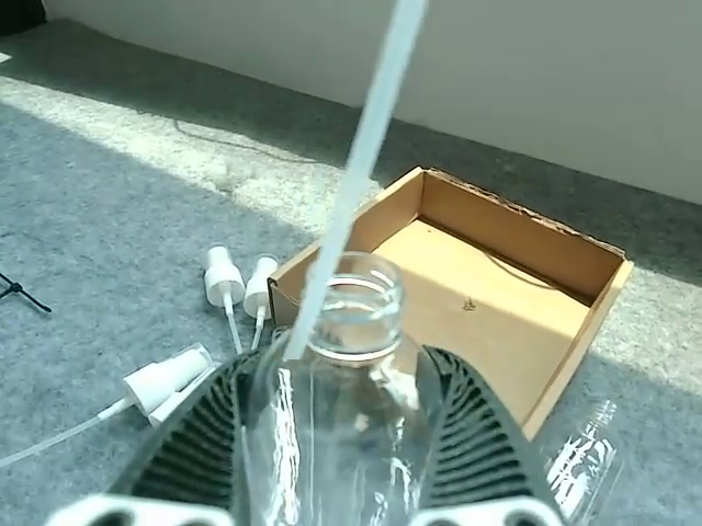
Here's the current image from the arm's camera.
Give the 3D distance separating point (229, 43) and point (614, 318). Use cm. Round it. Roughly 46 centimetres
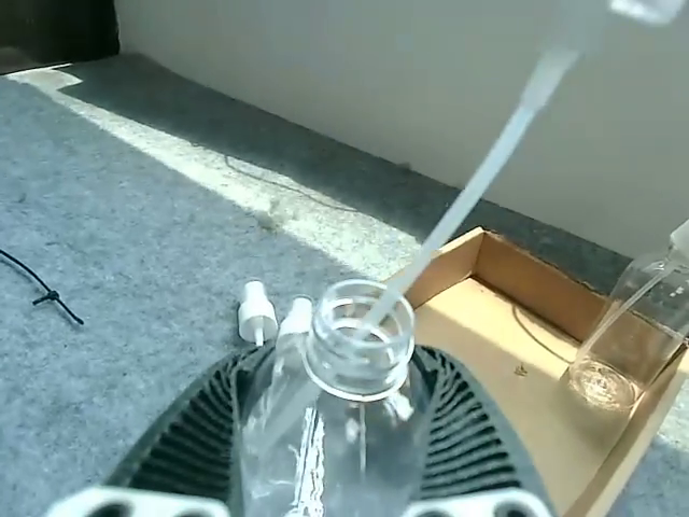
Give the 3D distance separating point (110, 409) and point (436, 429). Use cm. Round it. Roughly 22 centimetres
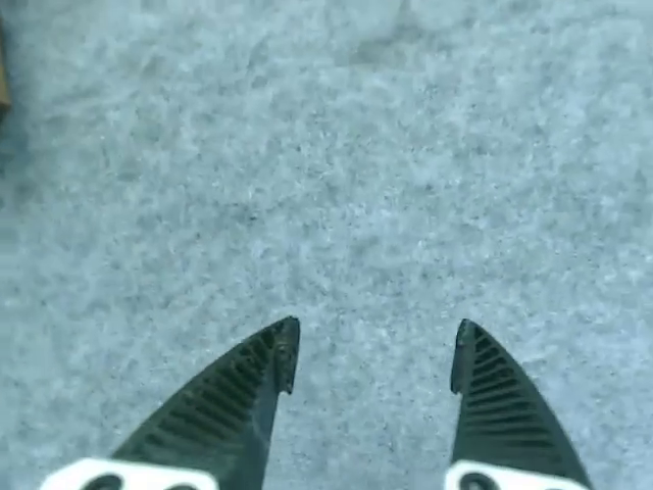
Give the 3D distance separating point (105, 280) and point (191, 76). Use cm. Round it. Roughly 7 centimetres
